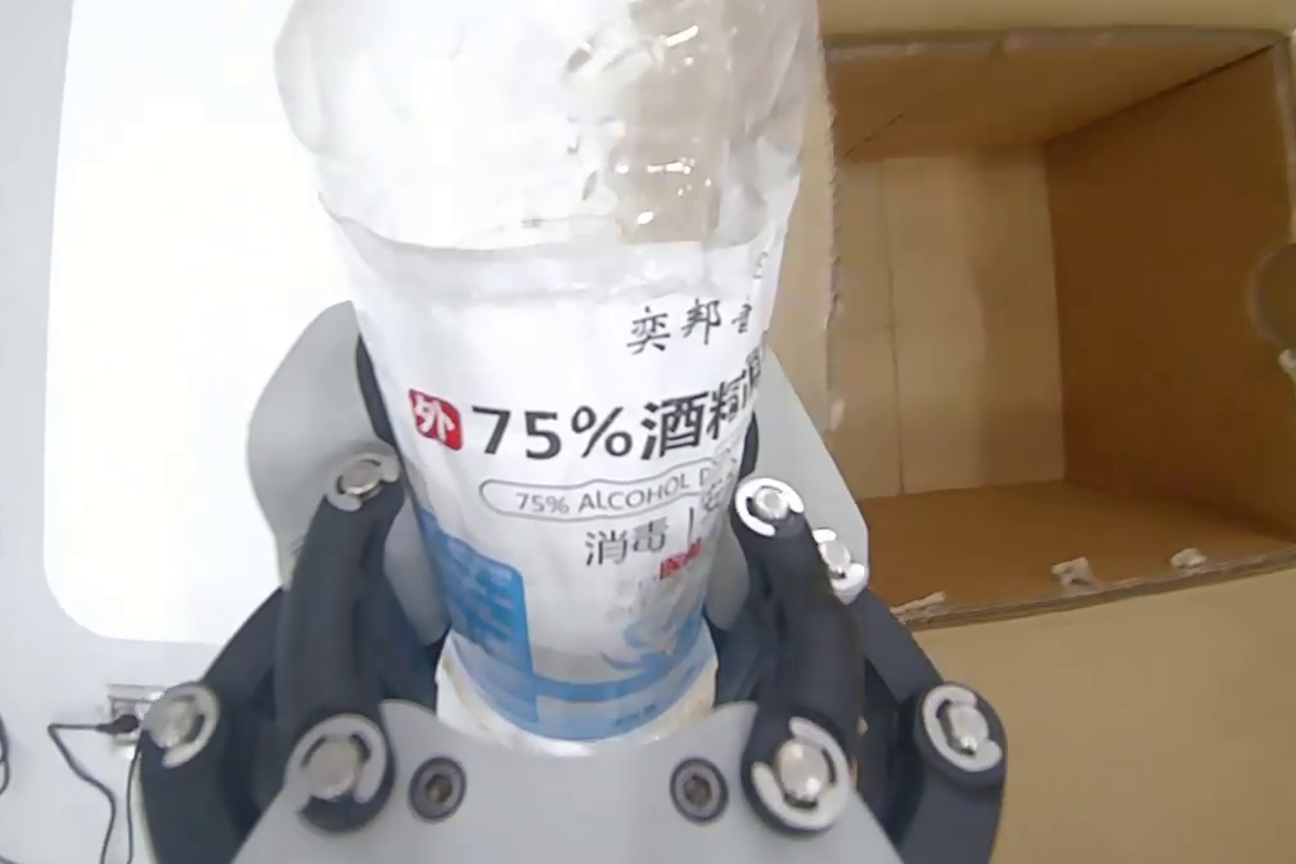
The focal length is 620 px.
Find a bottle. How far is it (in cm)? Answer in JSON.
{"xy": [541, 68], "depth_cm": 6.3}
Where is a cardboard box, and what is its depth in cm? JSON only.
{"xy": [988, 280], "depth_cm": 40.3}
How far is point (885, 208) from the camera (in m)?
0.398
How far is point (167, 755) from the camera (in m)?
0.070
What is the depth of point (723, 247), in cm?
7.3
